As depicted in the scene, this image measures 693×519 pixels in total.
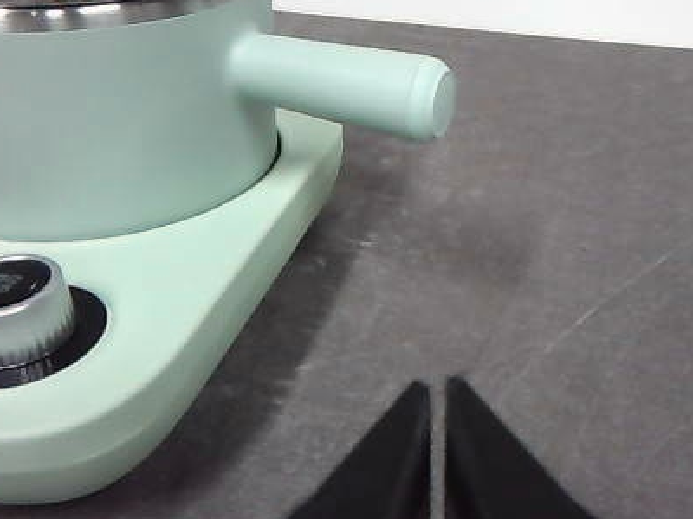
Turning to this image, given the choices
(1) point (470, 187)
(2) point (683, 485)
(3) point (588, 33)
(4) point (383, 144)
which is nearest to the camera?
(2) point (683, 485)

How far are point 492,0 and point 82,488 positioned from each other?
23.06 inches

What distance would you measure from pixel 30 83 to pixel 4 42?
15 millimetres

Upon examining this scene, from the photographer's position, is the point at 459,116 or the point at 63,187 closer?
the point at 63,187

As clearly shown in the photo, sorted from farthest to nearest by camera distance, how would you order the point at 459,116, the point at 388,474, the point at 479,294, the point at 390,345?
the point at 459,116 → the point at 479,294 → the point at 390,345 → the point at 388,474

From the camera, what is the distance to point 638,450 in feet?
0.930

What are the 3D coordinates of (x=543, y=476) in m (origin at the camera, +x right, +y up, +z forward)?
(0.023, -0.025, 0.090)

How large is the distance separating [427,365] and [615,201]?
183mm

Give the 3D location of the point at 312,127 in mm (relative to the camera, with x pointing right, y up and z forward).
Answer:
(-17, 66, 388)

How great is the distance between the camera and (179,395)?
0.257 meters

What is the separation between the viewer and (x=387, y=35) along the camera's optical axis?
69.0 centimetres

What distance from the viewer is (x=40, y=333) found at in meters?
0.246

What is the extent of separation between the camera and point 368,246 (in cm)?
40.2

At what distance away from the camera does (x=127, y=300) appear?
27.4cm

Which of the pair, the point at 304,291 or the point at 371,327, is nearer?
the point at 371,327

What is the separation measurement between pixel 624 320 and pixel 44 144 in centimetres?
24.8

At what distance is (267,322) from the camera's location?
352mm

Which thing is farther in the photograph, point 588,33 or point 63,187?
point 588,33

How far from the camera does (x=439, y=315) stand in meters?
0.352

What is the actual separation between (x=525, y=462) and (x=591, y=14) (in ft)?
2.185

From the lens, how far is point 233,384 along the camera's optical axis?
319 millimetres

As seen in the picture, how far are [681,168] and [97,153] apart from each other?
1.143ft

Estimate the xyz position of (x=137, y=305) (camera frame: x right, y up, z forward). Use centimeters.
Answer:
(-6.9, -1.5, 27.1)
